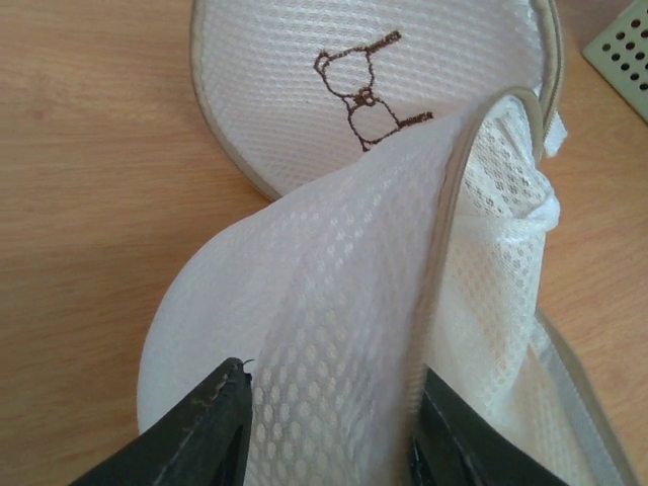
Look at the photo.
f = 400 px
Looking at this photo, what's the depth of the surface at (x=465, y=94)?
(A) 0.16 meters (B) 0.04 meters (C) 0.06 meters (D) 0.10 meters
=> A
Using depth, how far is the surface at (x=465, y=94) from the surface at (x=438, y=88)? Round it.
=> 0.01 meters
Please determine how far apart the surface at (x=413, y=430) and the surface at (x=339, y=20) are.
(A) 0.10 meters (B) 0.15 meters (C) 0.06 meters
=> B
